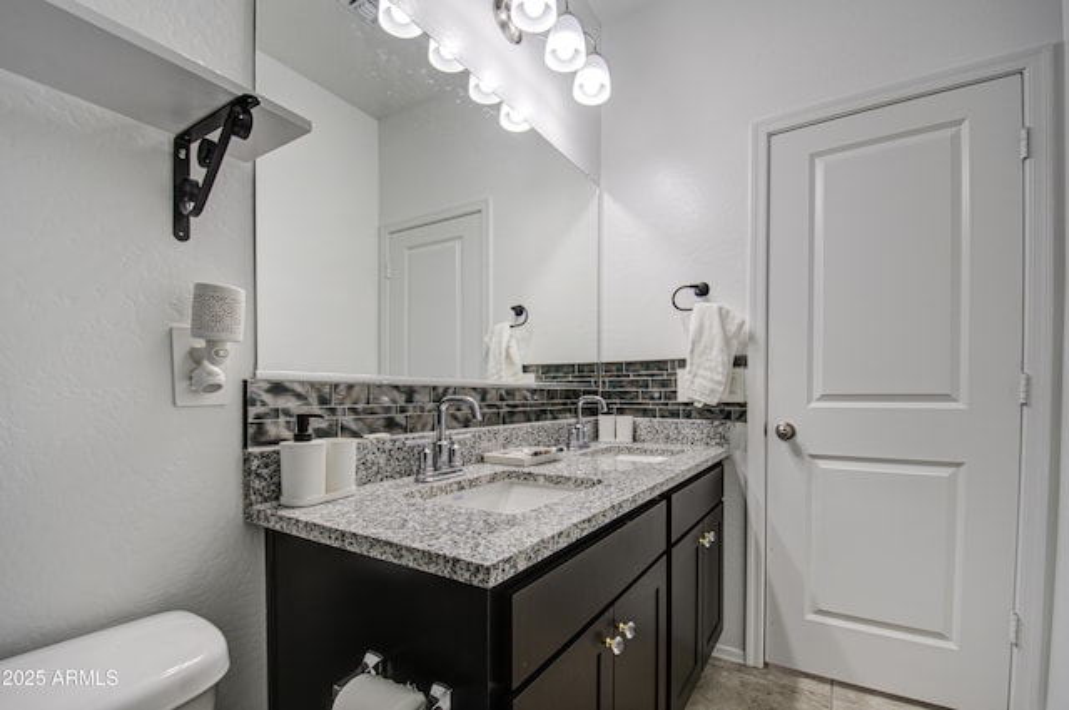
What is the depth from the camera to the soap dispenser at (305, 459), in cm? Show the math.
Opposite edges: (302, 412), (303, 506)
Real size parallel to the image plane: about 17.8 cm
Apparent size = sqrt((303 - 302)^2 + (506 - 412)^2) = 94 px
Focal length: about 500 px
Distance = focal length * real size / apparent size = 500 * 17.8 / 94 = 94.7 cm
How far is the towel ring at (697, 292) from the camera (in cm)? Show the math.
Opposite edges: (670, 296), (708, 296)
Real size parallel to the image plane: about 15.2 cm
Apparent size = 708 - 670 = 38 px
Distance = focal length * real size / apparent size = 500 * 15.2 / 38 = 200.0 cm
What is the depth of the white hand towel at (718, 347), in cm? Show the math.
Opposite edges: (719, 303), (705, 405)
Real size parallel to the image plane: about 38.8 cm
Apparent size = sqrt((719 - 705)^2 + (405 - 303)^2) = 103 px
Distance = focal length * real size / apparent size = 500 * 38.8 / 103 = 188.3 cm
